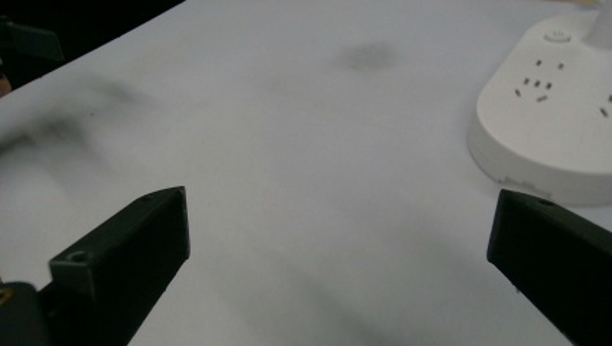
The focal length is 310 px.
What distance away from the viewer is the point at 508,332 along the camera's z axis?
0.145 metres

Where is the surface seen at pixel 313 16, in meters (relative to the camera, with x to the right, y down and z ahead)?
(0.011, -0.207, 0.414)

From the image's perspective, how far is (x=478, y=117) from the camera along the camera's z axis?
0.646ft

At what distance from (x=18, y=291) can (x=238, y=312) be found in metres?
0.139

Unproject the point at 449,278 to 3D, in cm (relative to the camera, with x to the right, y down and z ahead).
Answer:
(7.6, 5.7, 16.6)

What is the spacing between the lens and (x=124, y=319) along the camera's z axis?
63 millimetres

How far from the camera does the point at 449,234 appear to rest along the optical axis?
182mm

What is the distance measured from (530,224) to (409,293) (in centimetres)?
10.1

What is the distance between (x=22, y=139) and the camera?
0.357 metres

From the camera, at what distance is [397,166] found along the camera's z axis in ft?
0.728

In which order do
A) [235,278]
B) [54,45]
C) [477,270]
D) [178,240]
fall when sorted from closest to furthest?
[178,240] < [477,270] < [235,278] < [54,45]

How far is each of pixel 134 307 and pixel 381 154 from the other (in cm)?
19.4

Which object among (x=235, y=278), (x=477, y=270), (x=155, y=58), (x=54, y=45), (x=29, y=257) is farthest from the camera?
(x=155, y=58)

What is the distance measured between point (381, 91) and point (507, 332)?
0.202 m

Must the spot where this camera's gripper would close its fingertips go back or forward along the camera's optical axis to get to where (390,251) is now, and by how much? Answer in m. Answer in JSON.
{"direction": "forward", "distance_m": 0.070}

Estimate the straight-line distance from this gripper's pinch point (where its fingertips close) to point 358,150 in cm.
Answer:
13.3

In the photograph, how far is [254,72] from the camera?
349mm

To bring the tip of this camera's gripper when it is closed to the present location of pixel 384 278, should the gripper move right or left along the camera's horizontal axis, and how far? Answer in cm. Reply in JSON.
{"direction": "right", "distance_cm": 3.5}

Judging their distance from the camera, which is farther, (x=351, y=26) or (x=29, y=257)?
(x=351, y=26)

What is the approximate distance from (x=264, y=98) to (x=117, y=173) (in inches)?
5.98

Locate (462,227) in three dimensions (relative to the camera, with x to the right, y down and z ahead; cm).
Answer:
(9.2, 3.2, 18.3)

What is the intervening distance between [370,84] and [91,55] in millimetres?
453

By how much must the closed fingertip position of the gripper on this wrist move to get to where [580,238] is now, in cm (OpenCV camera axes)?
(4.9, 0.7, -4.7)

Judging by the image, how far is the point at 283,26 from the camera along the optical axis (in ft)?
1.352

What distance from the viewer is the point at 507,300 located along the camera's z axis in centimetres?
15.3

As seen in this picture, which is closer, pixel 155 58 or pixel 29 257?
pixel 29 257

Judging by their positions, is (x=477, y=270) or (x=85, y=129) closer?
(x=477, y=270)
